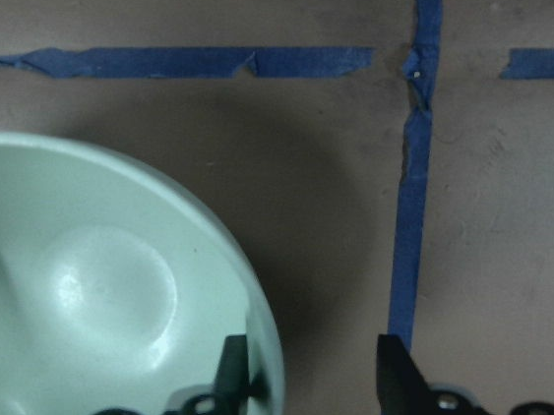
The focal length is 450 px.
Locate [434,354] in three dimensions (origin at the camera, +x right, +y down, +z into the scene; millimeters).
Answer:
(63, 59, 183)

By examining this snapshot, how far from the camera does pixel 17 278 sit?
16.5 centimetres

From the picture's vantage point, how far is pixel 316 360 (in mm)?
184

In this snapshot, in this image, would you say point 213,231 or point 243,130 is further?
point 243,130

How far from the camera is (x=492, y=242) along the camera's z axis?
0.168 meters

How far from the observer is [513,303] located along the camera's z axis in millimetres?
176

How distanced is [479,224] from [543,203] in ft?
0.078

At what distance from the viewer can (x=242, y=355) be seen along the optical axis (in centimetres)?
14.2

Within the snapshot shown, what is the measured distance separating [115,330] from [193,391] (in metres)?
0.037

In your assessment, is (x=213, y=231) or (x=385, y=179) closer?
(x=213, y=231)

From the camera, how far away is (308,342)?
18.2 centimetres

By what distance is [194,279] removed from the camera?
15.9 cm

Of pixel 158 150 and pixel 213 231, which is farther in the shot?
pixel 158 150

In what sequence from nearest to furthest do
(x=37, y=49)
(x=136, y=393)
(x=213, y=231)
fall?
(x=213, y=231) < (x=37, y=49) < (x=136, y=393)

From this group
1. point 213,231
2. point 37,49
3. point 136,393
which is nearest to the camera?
point 213,231

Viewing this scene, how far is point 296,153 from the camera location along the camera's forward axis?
15.9cm

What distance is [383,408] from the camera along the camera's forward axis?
15.1cm

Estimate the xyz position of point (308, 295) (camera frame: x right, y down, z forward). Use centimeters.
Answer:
(1.2, 3.4, 17.6)

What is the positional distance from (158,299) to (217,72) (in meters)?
0.083

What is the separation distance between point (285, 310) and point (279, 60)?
0.093 metres

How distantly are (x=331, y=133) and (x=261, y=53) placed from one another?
36 millimetres

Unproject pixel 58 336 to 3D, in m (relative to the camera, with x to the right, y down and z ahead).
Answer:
(-0.081, 0.048, 0.171)

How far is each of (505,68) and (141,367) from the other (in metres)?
0.167
